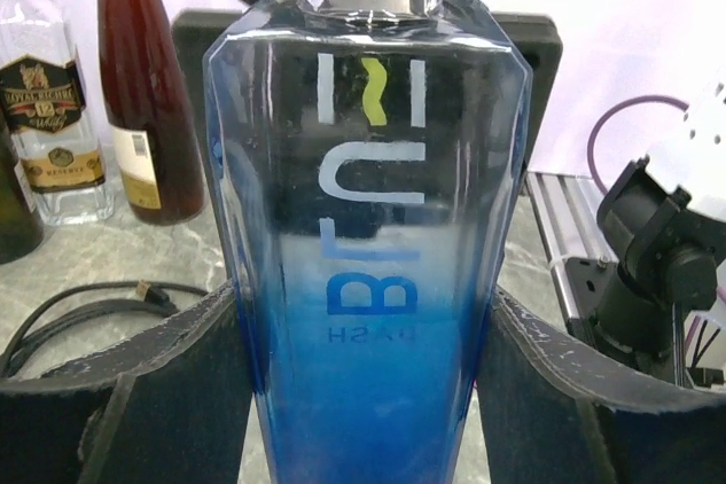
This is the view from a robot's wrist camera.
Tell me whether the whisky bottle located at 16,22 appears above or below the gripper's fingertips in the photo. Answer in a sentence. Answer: The whisky bottle located at 16,22 appears above the gripper's fingertips in the photo.
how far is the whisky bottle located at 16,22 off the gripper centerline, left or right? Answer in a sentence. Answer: Seen from the wrist camera, the whisky bottle located at 16,22 is offset from the fingertips by 0.290 m to the left.
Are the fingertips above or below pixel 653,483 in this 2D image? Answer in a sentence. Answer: In the 2D image, the fingertips are above pixel 653,483.
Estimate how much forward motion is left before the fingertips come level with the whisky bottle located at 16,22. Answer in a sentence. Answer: In the pointing direction, the distance still to close between the jaws and the whisky bottle located at 16,22 is 0.281 m.
